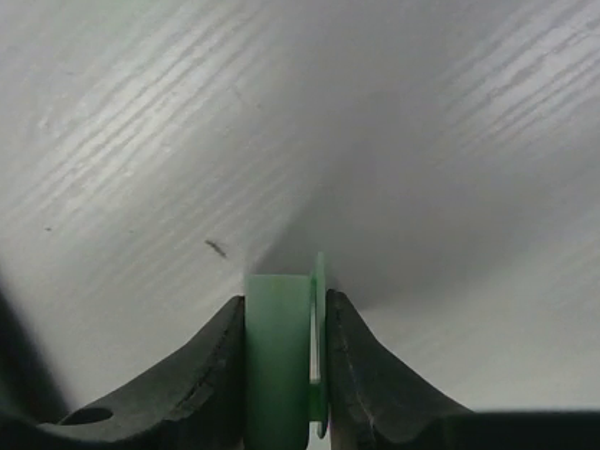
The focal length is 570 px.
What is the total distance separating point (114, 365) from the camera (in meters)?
0.170

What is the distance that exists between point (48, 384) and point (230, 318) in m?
0.085

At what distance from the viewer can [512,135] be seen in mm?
126

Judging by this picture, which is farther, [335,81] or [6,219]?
[6,219]

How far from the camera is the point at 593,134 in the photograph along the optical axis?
0.407 feet

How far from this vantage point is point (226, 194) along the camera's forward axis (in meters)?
0.140

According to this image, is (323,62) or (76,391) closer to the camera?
(323,62)

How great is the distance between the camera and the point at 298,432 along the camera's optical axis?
0.401 feet

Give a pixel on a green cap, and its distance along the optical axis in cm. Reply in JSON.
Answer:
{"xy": [278, 367], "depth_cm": 12.5}

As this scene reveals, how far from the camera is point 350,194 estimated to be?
137 mm

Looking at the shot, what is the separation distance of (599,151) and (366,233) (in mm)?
56

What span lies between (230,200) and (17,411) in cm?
9.3

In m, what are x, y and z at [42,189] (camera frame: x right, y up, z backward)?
(-0.065, 0.009, -0.145)

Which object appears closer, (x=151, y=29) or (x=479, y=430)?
(x=479, y=430)

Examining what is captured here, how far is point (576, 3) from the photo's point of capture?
4.44 inches

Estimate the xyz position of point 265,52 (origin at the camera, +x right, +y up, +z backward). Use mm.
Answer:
(-7, 37, -124)

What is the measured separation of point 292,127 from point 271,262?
37mm

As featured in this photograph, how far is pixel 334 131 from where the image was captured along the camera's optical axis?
0.130 m
